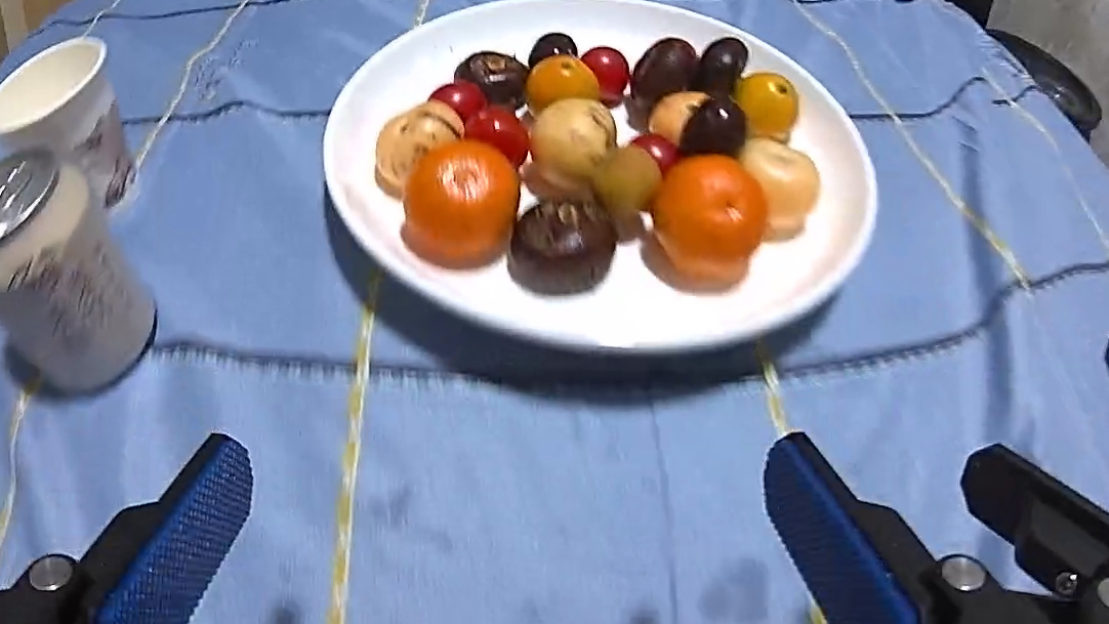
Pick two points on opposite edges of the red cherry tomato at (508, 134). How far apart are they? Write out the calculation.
True size ~ 2.6 cm
Opposite edges: (474, 115), (528, 146)
Size in the image = sqrt((528 - 474)**2 + (146 - 115)**2) = 62 px
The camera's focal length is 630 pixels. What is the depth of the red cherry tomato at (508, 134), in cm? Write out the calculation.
Depth = focal length * true size / size in the image = 630 * 2.6 / 62 = 26.4 cm
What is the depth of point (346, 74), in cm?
36.9
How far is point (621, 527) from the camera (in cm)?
19.3
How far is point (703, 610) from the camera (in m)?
0.173
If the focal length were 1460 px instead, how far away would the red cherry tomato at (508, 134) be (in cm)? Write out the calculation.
Depth = focal length * true size / size in the image = 1460 * 2.6 / 62 = 61.2 cm
